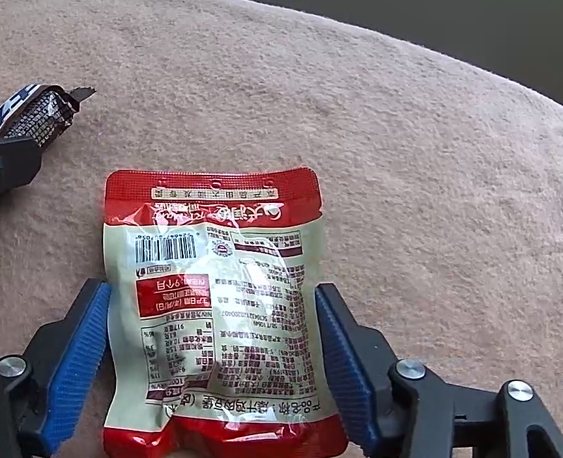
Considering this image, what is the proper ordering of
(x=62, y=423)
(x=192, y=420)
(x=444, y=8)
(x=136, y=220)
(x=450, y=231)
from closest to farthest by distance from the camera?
1. (x=62, y=423)
2. (x=192, y=420)
3. (x=136, y=220)
4. (x=450, y=231)
5. (x=444, y=8)

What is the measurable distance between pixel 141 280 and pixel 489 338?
12.3 cm

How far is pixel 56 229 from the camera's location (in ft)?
0.420

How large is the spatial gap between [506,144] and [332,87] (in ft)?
0.316

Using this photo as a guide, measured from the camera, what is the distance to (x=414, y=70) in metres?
0.198

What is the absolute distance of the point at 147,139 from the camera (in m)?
0.152

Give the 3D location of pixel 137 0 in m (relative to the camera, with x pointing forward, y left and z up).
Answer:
(0.202, 0.083, 0.138)

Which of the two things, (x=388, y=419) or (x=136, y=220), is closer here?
(x=388, y=419)

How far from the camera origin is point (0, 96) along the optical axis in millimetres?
154

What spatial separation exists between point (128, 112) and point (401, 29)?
616 millimetres

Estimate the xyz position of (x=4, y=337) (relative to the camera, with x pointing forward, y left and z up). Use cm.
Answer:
(10.6, 8.8, -3.9)

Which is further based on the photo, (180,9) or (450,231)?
(180,9)

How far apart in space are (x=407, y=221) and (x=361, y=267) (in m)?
0.029

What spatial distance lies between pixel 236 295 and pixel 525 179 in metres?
0.151

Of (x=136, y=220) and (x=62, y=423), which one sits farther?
(x=136, y=220)

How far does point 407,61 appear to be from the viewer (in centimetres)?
20.1

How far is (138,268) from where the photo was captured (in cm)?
11.6

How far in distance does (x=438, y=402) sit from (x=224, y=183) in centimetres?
10.0

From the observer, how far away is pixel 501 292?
14.1 cm

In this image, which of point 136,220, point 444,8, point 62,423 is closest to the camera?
point 62,423

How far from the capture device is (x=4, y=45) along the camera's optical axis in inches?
6.78

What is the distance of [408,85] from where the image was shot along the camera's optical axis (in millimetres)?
190

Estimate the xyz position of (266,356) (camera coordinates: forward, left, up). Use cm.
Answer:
(11.0, 0.3, -3.6)
